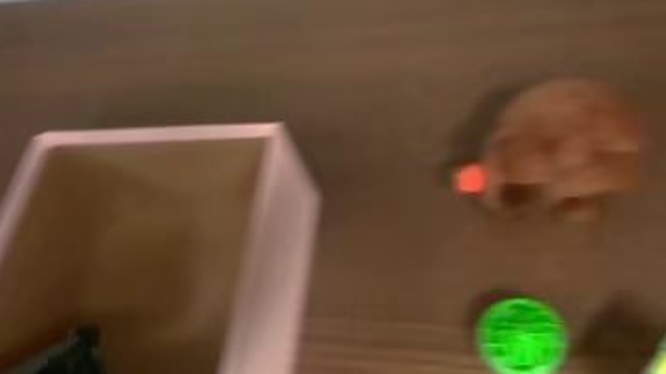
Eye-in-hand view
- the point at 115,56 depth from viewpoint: 65.1 centimeters
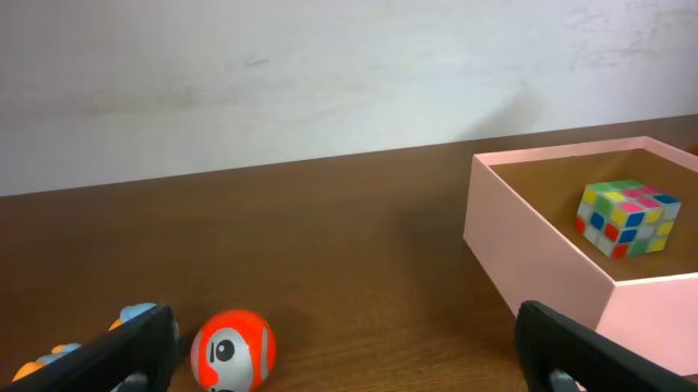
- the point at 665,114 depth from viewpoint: 70.1 centimeters
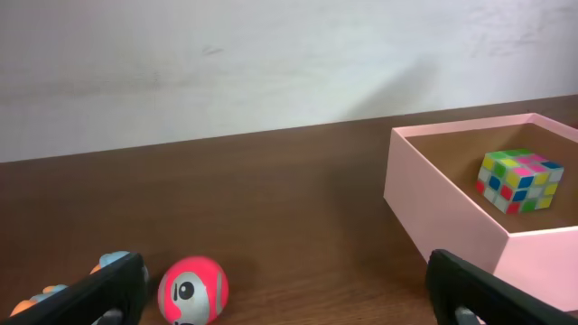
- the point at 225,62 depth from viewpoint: 55.7 centimeters
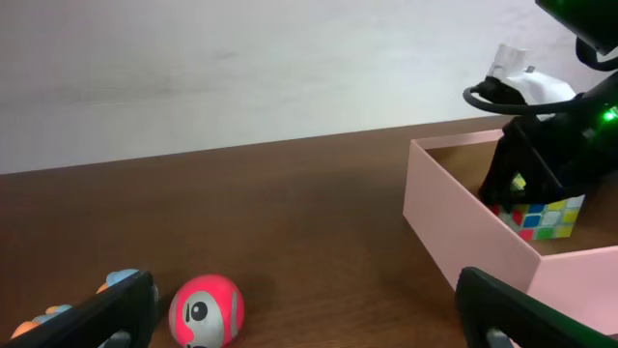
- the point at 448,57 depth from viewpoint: 60.6 centimeters
